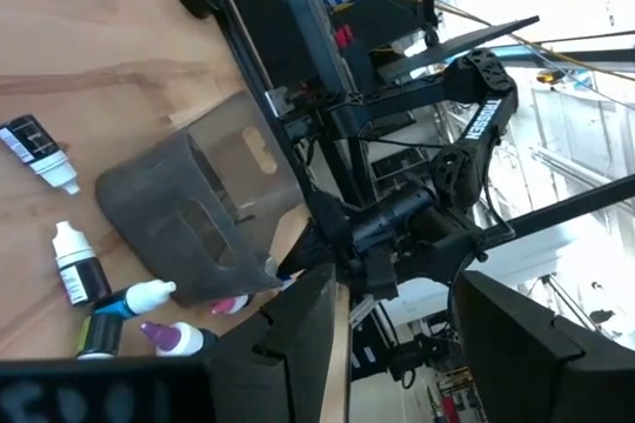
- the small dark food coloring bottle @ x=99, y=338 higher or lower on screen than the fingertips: lower
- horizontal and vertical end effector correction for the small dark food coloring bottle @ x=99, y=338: 129 mm left, 56 mm down
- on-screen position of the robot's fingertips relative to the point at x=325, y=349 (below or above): above
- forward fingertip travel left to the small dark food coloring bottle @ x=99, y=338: 44 mm
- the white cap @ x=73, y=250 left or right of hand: left
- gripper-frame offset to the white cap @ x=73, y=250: 147 mm left, 22 mm down, 65 mm forward
